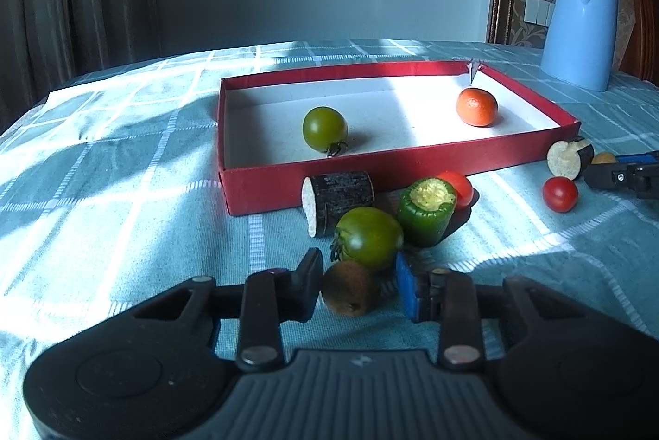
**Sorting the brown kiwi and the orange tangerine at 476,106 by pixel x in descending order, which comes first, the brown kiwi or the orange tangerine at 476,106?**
the orange tangerine

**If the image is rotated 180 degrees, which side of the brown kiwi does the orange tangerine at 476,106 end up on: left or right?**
left

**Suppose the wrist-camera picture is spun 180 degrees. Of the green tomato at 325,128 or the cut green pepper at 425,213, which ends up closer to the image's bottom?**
the green tomato

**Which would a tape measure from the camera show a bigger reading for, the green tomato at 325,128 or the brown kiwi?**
the green tomato

